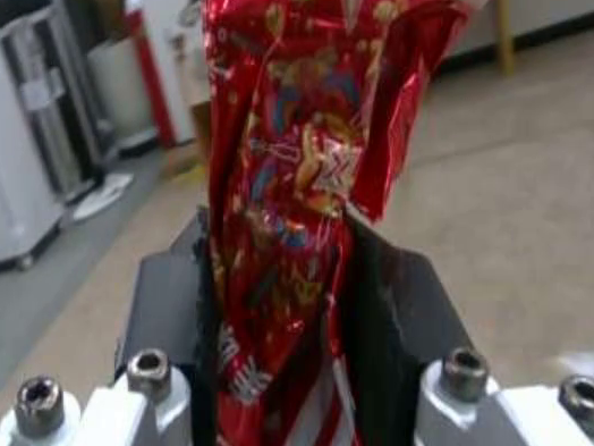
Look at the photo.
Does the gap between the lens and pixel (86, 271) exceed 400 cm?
No.

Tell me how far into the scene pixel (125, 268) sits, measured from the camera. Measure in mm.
Maybe 1939 mm.

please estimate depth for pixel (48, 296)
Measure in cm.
Maybe 197.0 cm.

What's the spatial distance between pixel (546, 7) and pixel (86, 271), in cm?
Estimated: 196.7 cm.

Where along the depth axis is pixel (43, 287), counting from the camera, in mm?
It's 2061 mm away.

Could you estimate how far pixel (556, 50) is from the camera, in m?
Pixel (556, 50) sits about 2.243 m away.

